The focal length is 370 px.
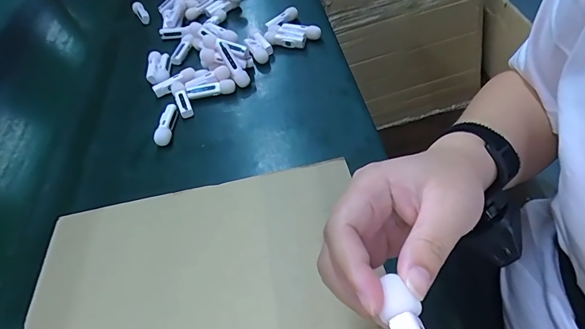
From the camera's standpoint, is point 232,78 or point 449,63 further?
point 449,63

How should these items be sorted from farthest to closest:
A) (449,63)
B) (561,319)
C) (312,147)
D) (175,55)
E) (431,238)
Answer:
(449,63), (175,55), (312,147), (561,319), (431,238)

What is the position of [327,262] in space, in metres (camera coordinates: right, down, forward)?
(0.019, 0.054, 0.206)

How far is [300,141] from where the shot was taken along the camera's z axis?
43.9cm

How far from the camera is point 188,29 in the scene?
585 mm

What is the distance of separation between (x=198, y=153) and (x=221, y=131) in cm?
4.7

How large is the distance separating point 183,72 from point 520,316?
0.485m

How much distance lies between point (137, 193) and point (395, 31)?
541mm

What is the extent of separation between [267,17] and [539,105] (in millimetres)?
443

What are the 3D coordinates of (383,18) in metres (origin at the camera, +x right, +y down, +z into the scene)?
(0.164, -0.265, 0.673)

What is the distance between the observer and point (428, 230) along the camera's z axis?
18.6 centimetres

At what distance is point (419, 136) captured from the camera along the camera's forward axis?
21.76 inches

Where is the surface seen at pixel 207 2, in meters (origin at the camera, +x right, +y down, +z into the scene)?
(-0.152, -0.288, 0.663)

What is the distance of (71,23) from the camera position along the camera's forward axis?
1.150 metres

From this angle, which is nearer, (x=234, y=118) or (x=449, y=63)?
(x=234, y=118)

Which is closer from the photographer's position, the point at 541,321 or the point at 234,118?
the point at 541,321

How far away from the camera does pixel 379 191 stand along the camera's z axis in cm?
20.1

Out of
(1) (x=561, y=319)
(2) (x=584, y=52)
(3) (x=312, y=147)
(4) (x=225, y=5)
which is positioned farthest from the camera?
(4) (x=225, y=5)

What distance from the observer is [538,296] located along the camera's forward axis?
32.5cm

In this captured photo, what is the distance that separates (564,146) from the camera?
251 millimetres

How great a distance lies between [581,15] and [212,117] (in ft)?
1.271

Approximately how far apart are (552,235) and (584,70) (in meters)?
0.183

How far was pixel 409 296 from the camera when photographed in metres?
0.168
